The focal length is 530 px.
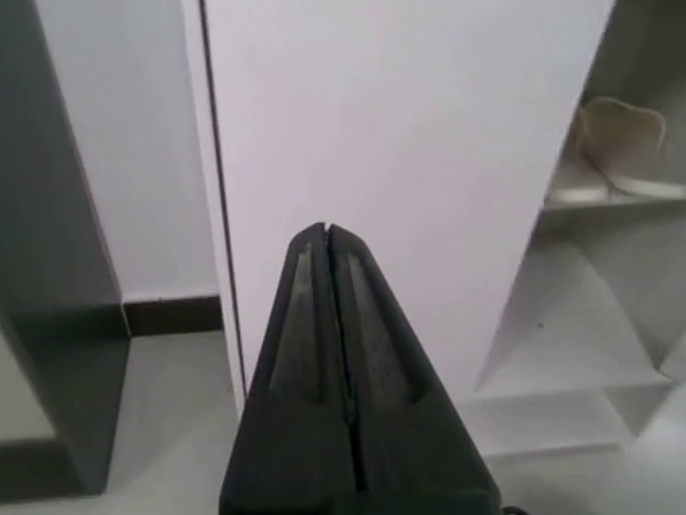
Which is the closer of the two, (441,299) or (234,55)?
(234,55)

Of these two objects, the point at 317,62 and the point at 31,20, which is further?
the point at 31,20

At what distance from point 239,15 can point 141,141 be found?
34.0cm

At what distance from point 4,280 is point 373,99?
1.015ft

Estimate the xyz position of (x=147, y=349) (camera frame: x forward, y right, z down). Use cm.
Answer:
(73.2, -28.1, 13.3)

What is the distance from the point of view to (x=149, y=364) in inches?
28.15

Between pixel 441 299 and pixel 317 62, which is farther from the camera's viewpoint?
pixel 441 299

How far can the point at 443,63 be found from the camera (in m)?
0.317

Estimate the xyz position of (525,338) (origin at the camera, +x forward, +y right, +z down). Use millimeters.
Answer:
(620, 204, 92)

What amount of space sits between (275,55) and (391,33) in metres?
0.066

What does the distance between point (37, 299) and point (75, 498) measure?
0.265m

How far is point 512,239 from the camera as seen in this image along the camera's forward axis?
16.34 inches

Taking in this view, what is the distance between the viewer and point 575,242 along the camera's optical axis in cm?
74.1

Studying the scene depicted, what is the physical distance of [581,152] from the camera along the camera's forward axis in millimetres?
525

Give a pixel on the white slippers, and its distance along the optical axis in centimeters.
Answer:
(623, 142), 53.4 centimeters

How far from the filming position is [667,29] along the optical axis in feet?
1.884

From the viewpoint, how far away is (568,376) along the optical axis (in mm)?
587

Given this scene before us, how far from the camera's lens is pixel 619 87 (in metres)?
0.638
